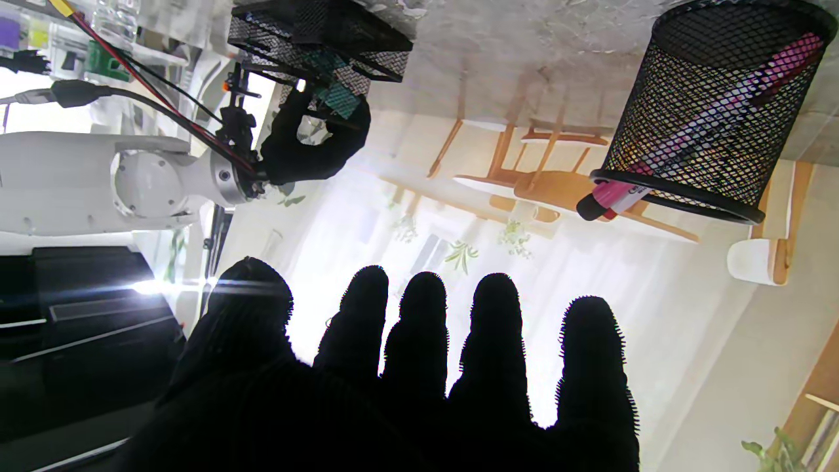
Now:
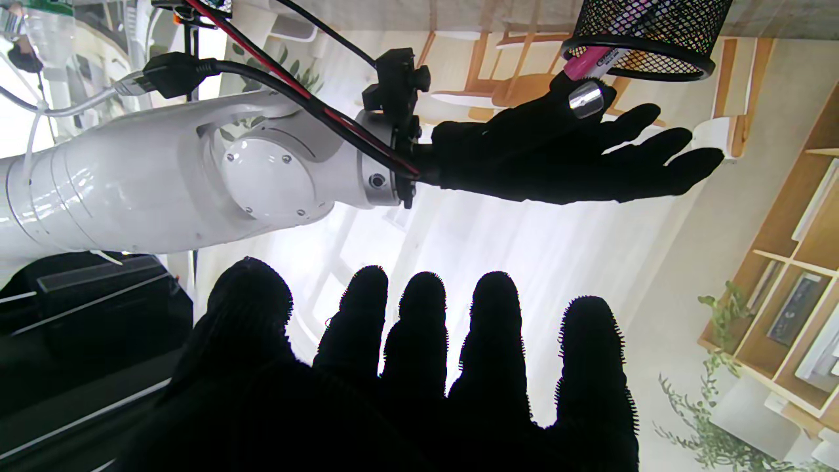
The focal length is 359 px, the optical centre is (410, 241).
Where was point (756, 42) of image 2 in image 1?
[794, 165]
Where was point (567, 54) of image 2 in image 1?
[596, 179]
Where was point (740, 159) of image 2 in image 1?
[784, 286]
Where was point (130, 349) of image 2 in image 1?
[123, 391]
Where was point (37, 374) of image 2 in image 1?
[25, 407]
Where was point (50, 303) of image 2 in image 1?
[55, 333]
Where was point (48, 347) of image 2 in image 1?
[43, 378]
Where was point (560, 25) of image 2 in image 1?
[585, 128]
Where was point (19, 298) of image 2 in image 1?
[27, 324]
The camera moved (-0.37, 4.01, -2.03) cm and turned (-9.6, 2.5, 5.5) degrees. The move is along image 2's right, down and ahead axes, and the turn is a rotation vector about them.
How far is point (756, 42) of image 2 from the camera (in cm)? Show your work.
Match in image 1: (794, 165)
Lens distortion: too large to triangulate
Depth by eye: about 39.2 cm
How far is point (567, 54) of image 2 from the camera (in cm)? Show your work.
Match in image 1: (596, 179)
Lens distortion: small
Without the rotation = (596, 179) rotated by (9.6, -2.5, -5.5) degrees = (575, 99)
Parallax in y = 99 - 54 = 45 px
Pixels from centre = 99 - 241 = -142 px
Depth = (focal length * move down - pixels from centre * move ahead) / parallax = (359 * 4.01 - (-142) * (-2.03)) / 45 = (1439.59 - 288.26) / 45 = 1151.33 / 45 = 25.6 cm
